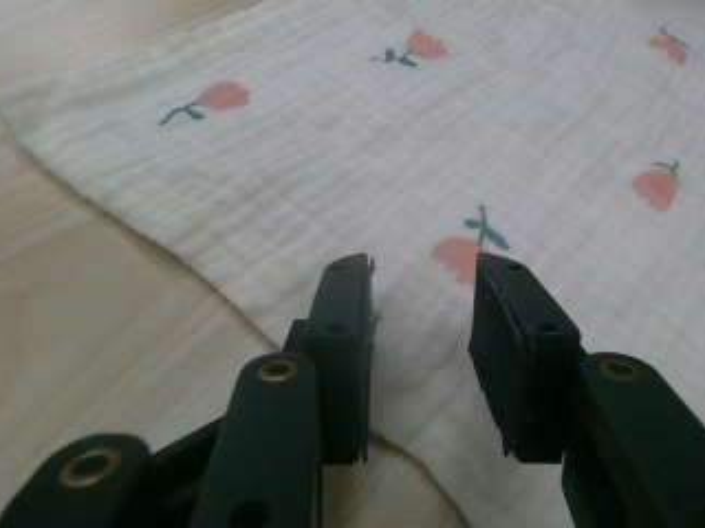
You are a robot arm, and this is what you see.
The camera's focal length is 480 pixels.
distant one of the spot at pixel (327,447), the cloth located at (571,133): the cloth located at (571,133)
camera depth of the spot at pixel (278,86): 166mm
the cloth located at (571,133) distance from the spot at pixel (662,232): 47mm
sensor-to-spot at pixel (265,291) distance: 125mm
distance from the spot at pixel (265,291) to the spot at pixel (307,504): 81mm
